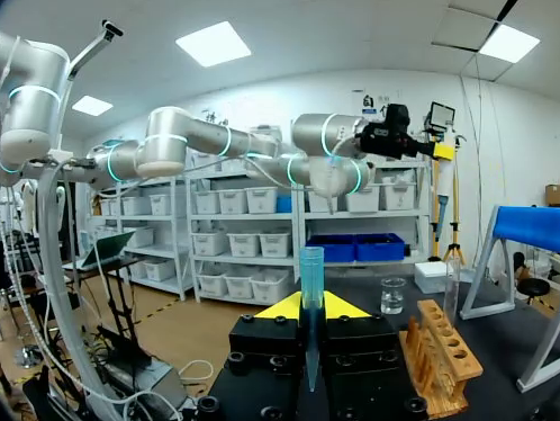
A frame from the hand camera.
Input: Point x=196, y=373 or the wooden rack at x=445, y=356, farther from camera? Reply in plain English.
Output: Point x=196, y=373 lies farther out.
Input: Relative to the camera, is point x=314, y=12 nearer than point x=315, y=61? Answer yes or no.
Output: yes
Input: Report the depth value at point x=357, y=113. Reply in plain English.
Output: Depth: 2.37 m.
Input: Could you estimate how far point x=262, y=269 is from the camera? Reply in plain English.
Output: It's 2.48 m away.
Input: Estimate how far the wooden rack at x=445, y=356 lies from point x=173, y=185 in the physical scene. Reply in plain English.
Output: I'd say 2.64 m.
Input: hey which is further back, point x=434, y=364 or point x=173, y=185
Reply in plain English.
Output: That would be point x=173, y=185.
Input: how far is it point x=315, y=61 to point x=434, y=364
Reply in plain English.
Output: My estimate is 2.79 m.
